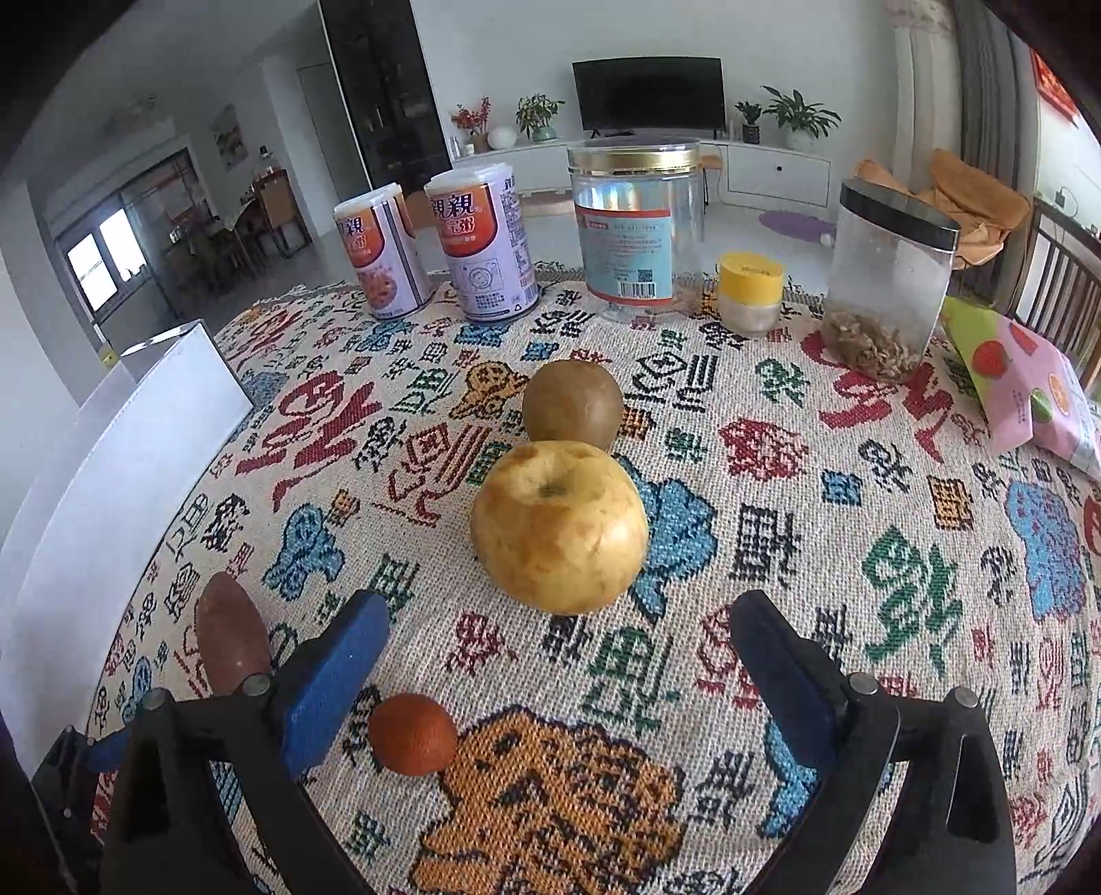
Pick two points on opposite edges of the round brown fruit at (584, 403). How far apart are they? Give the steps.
True span ≈ 4.7 cm
Endpoints: (523, 396), (624, 409)
Apparent span = √((624 − 523)² + (409 − 396)²) = 102 px
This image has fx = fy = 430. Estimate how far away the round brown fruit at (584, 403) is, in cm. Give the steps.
Depth = focal length × true span ÷ apparent span = 430 × 4.7 ÷ 102 = 19.8 cm
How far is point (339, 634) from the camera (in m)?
0.081
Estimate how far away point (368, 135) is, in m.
2.122
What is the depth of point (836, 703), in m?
0.058
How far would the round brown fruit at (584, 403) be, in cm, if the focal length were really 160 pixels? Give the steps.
Depth = focal length × true span ÷ apparent span = 160 × 4.7 ÷ 102 = 7.4 cm
